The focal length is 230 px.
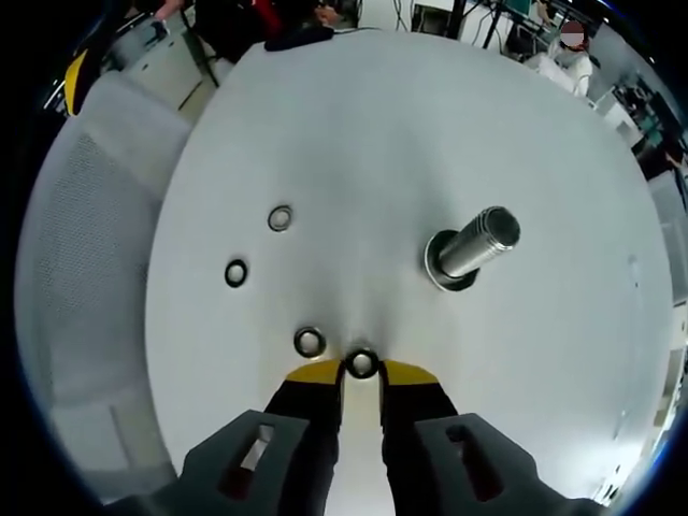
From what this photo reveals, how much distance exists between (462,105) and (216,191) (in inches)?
9.63

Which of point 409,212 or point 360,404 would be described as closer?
point 360,404

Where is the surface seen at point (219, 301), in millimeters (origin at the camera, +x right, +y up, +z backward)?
(-86, -25, -131)

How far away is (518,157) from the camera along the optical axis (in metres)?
0.156

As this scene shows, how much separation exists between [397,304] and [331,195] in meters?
0.081

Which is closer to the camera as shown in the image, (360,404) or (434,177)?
(360,404)

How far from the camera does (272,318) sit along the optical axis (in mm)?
127

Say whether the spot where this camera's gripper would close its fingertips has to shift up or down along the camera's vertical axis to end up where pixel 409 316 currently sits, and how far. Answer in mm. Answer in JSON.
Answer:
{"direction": "up", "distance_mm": 31}

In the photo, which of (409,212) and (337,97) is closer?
(409,212)

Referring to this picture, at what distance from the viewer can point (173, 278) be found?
136 millimetres

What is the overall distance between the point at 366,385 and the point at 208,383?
106 millimetres

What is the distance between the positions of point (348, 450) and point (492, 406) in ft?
0.319

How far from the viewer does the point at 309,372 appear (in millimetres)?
87

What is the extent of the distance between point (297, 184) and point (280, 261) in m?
0.056

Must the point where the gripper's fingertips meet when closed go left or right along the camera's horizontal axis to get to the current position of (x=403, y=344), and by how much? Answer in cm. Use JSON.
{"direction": "right", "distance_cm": 2.5}

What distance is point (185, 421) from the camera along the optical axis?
0.107 metres

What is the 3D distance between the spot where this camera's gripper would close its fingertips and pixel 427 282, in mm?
65

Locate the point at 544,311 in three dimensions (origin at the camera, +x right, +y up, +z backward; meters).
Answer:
(0.142, -0.035, -0.122)

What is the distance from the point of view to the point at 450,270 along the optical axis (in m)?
0.108

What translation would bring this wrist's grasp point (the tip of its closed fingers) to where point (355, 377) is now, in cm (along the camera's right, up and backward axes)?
(-0.2, -0.3, 0.8)

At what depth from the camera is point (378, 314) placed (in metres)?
0.127

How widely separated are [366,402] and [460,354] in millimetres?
63

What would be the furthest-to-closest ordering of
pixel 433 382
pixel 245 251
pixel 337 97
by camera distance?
pixel 337 97 → pixel 245 251 → pixel 433 382

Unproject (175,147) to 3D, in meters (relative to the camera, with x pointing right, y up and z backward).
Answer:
(-0.197, 0.129, -0.174)

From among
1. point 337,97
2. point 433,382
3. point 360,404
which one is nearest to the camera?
point 433,382

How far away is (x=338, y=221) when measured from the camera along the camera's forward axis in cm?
14.1

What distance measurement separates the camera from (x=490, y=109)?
17.4 cm
